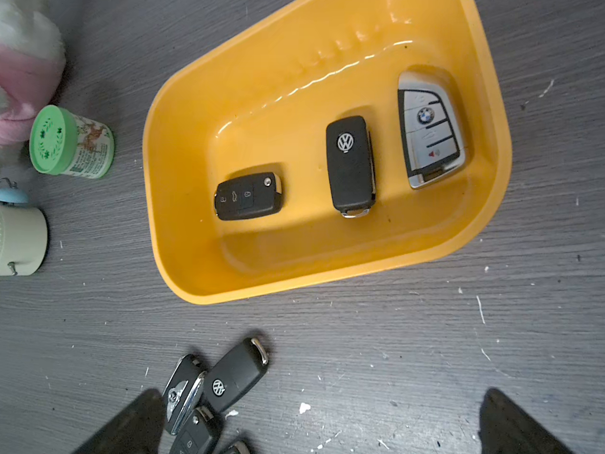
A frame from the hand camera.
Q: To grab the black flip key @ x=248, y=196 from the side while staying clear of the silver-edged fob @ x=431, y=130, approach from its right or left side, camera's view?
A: left
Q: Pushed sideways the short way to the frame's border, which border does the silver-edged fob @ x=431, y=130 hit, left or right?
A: right
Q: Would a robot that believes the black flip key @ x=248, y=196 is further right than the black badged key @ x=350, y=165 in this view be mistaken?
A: yes
